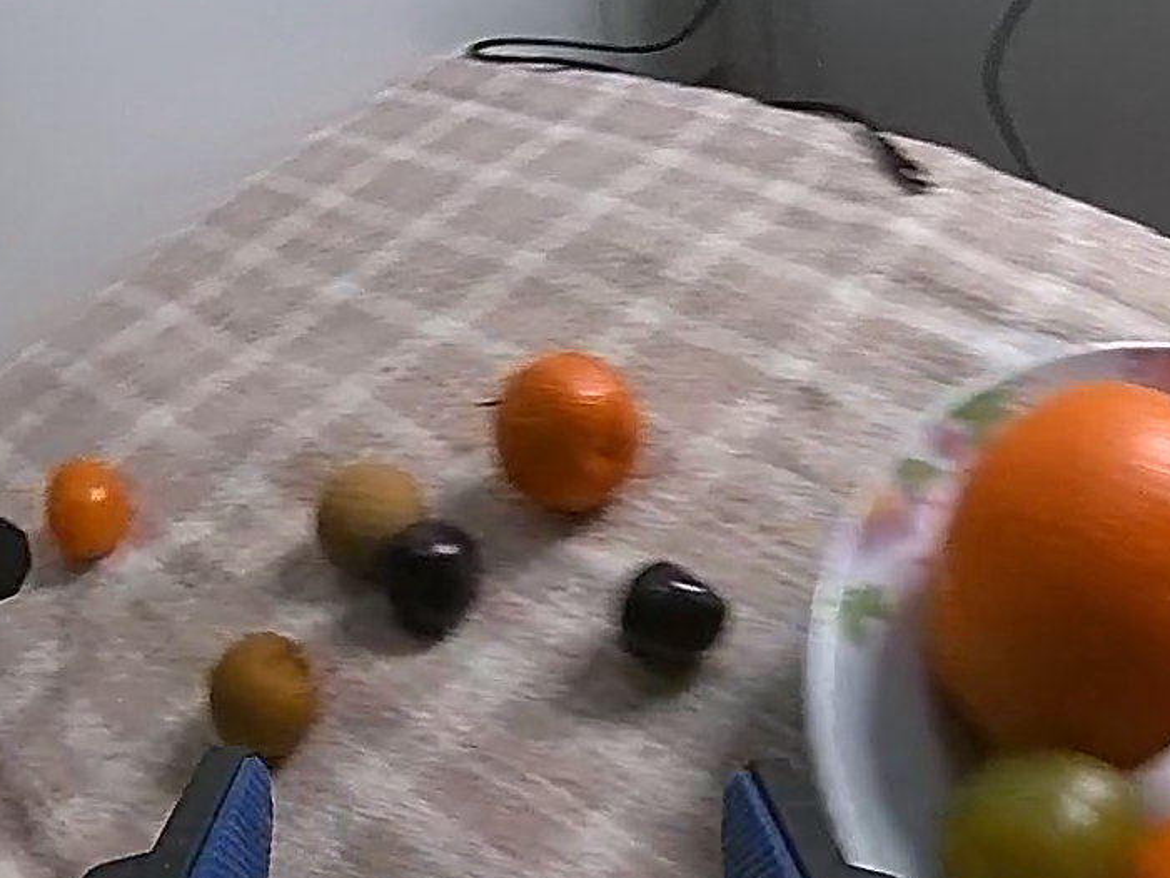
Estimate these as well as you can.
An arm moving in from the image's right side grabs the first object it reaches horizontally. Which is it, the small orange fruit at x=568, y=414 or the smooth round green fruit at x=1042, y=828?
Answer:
the smooth round green fruit
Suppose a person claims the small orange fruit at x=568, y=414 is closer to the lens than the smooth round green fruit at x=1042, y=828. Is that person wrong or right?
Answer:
wrong
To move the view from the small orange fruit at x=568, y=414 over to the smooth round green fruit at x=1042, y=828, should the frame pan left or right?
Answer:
right
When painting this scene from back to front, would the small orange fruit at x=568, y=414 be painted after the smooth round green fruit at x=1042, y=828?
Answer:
no
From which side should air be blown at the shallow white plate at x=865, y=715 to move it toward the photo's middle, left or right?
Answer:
right
